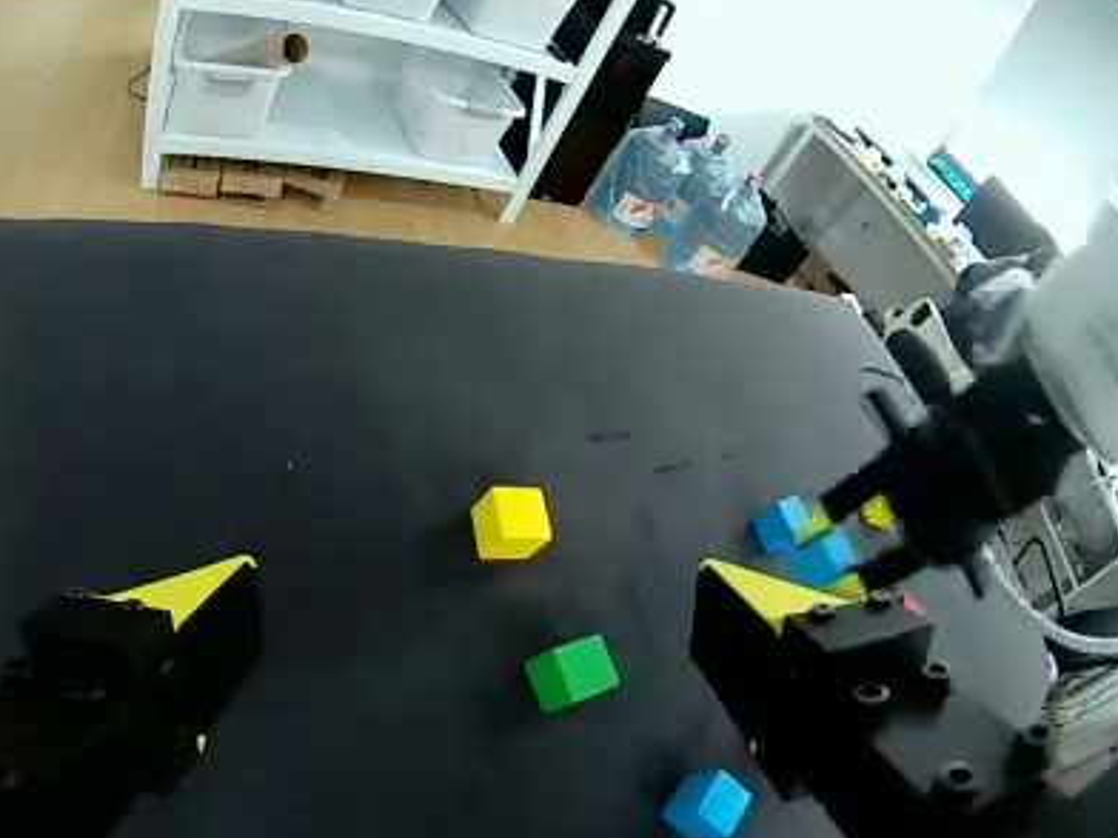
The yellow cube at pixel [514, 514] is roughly 39 mm across.
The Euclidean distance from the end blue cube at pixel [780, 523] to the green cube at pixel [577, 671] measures 218 mm.
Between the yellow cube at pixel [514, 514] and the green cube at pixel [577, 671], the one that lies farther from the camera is the yellow cube.
